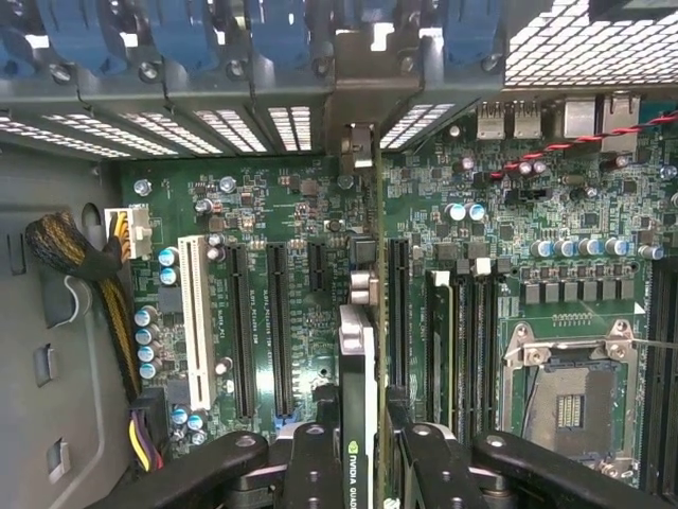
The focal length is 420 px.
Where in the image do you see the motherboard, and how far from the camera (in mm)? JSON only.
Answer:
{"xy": [274, 213], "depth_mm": 210}

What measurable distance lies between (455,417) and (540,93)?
16.6cm

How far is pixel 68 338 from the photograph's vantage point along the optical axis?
0.169m

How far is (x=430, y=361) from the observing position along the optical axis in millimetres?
221

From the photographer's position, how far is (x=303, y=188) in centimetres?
20.8

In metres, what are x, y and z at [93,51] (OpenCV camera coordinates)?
(-0.051, -0.044, 0.087)

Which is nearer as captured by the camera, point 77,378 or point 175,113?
point 175,113

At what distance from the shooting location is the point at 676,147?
8.54 inches

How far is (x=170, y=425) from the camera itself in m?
0.215

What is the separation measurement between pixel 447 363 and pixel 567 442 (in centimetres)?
8.5

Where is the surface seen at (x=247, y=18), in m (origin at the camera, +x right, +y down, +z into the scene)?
(-0.019, -0.050, 0.086)

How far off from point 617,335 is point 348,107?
0.204 m

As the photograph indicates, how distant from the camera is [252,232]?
0.690ft

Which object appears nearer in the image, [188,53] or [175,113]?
[188,53]

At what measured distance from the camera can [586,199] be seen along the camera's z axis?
0.710 ft

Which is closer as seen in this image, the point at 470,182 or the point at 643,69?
the point at 643,69

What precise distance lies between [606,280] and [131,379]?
0.827 feet

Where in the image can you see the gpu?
(356,415)

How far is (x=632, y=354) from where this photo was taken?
0.745ft
